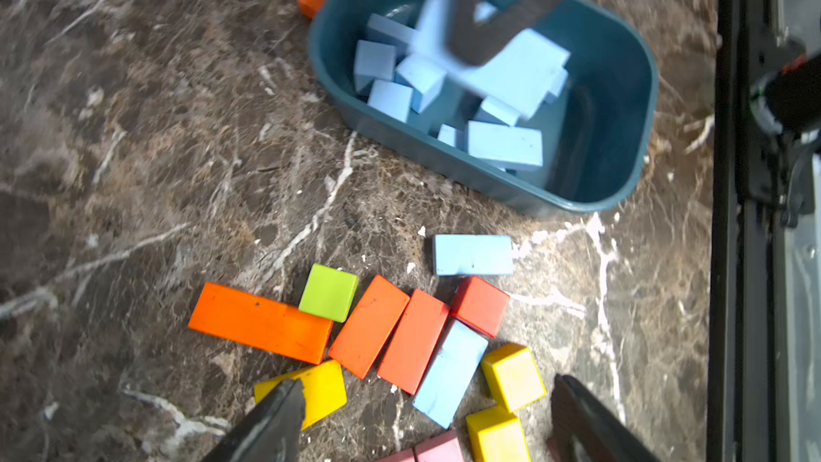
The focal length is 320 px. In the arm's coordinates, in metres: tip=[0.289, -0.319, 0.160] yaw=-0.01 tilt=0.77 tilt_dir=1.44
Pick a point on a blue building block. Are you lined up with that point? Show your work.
Blue building block: at (453, 365)
Where the gripper would land if lowered vertically: (400, 348)
Error right in the picture ~ 0.037 m
Error up in the picture ~ -0.011 m
Picture right, in the arm's axes = (cos(yaw), sin(yaw)) = (cos(-0.01), sin(-0.01)) = (1.000, -0.010)
Picture up, in the arm's axes = (-sin(yaw), cos(yaw)) = (0.010, 1.000)
Move = error right * picture right + error up * picture up = 0.037 * (1.000, -0.010) + (-0.011) * (0.010, 1.000) = (0.037, -0.011) m
New position = tip + move = (0.289, -0.319) + (0.037, -0.011) = (0.326, -0.330) m
Length of the move = sqrt(0.037**2 + (-0.011)**2) = 0.039 m
Lined up (within 0.02 m)? 0.039 >= 0.02, so no
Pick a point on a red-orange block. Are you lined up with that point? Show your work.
Red-orange block: at (257, 321)
Where the gripper would land if lowered vertically: (400, 348)
Error right in the picture ~ -0.095 m
Error up in the picture ~ 0.016 m
Picture right, in the arm's axes = (cos(yaw), sin(yaw)) = (cos(-0.01), sin(-0.01)) = (1.000, -0.010)
Picture up, in the arm's axes = (-sin(yaw), cos(yaw)) = (0.010, 1.000)
Move = error right * picture right + error up * picture up = -0.095 * (1.000, -0.010) + 0.016 * (0.010, 1.000) = (-0.095, 0.017) m
New position = tip + move = (0.289, -0.319) + (-0.095, 0.017) = (0.194, -0.302) m
Length of the move = sqrt((-0.095)**2 + 0.017**2) = 0.097 m
Lined up (within 0.02 m)? 0.097 >= 0.02, so no
